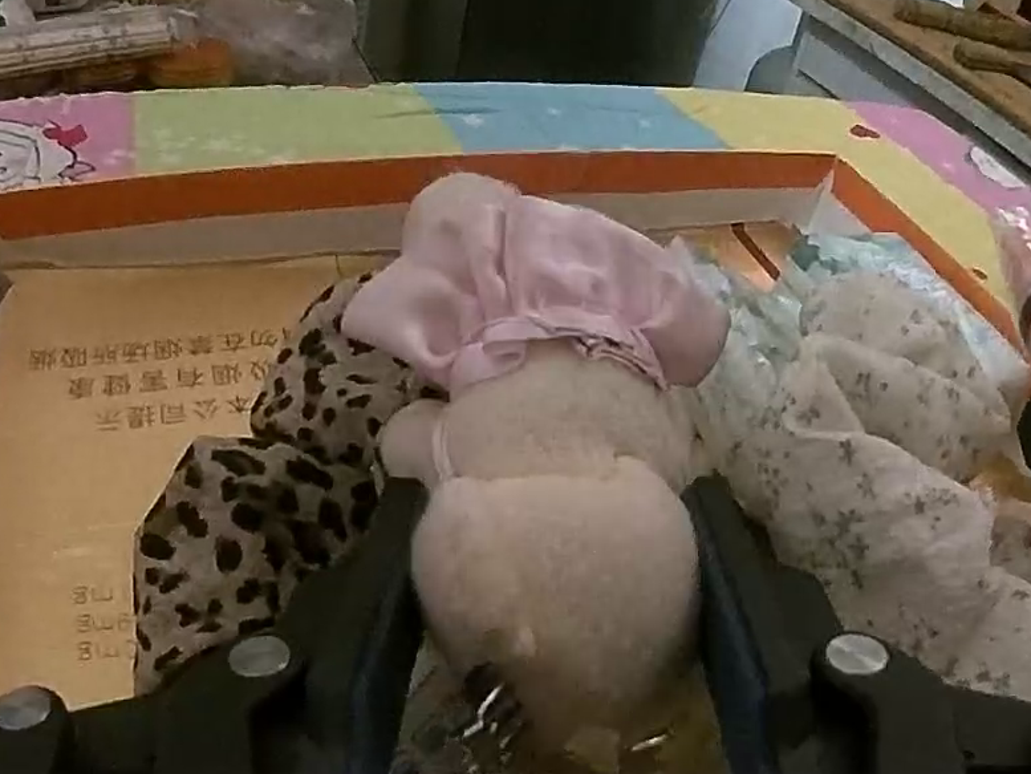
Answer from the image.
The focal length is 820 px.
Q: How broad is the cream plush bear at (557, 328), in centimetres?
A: 4.2 centimeters
